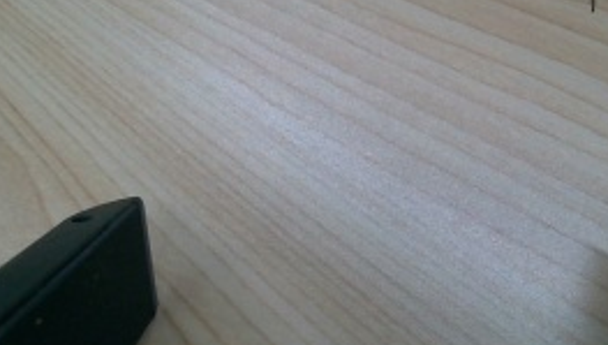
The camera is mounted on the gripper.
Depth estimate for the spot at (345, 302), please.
It's about 95 millimeters away.
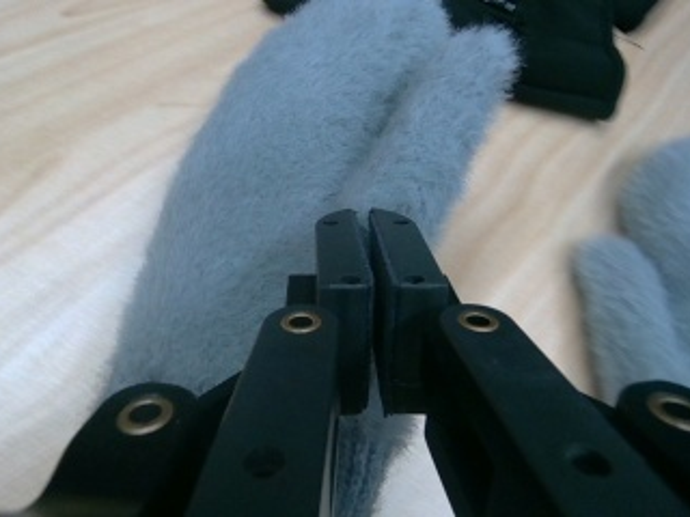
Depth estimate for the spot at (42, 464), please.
It's about 131 millimeters away.
